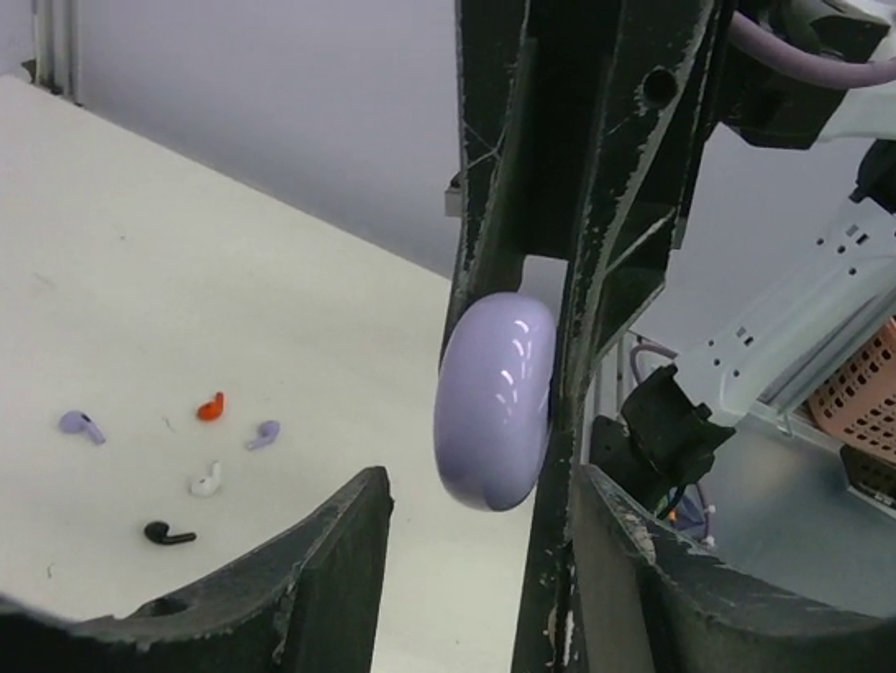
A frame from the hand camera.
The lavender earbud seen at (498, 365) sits 3.5 centimetres from the gripper's fingertips.
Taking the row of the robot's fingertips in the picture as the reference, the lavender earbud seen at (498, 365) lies above it.
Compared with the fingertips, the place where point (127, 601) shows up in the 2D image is lower.
